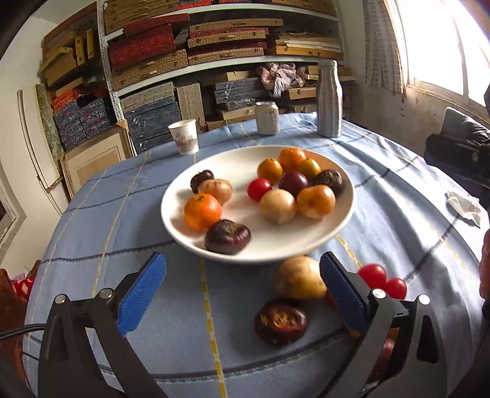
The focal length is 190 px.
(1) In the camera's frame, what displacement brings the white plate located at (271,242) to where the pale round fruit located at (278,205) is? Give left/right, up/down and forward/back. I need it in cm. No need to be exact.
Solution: right: 1 cm, up: 4 cm and forward: 1 cm
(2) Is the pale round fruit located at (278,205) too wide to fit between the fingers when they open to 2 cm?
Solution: yes
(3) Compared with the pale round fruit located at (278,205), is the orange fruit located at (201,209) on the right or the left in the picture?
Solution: left
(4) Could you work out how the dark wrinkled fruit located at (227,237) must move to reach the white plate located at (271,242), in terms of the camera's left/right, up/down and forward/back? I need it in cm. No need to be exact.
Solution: right: 5 cm, down: 1 cm and forward: 2 cm
